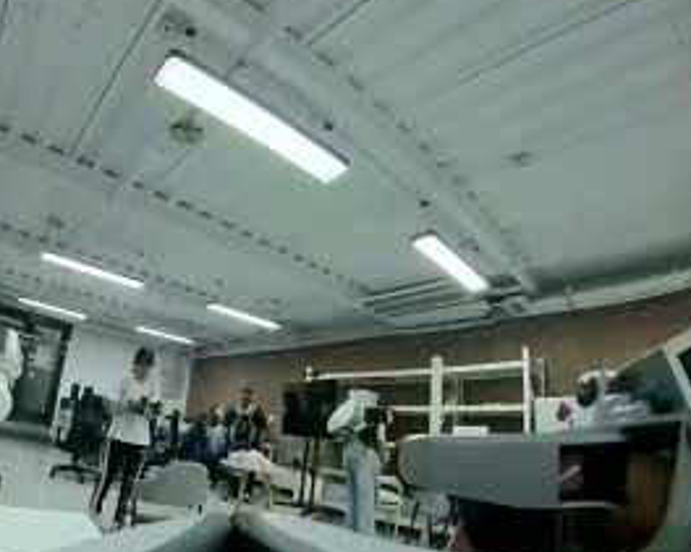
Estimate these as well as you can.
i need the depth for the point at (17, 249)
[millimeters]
3556 millimeters
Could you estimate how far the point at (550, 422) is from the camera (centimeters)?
355.2 centimeters
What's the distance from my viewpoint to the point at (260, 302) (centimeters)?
530.2 centimeters
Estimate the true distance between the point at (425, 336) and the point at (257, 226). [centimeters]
269.8 centimeters
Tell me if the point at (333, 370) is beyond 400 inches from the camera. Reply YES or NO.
NO
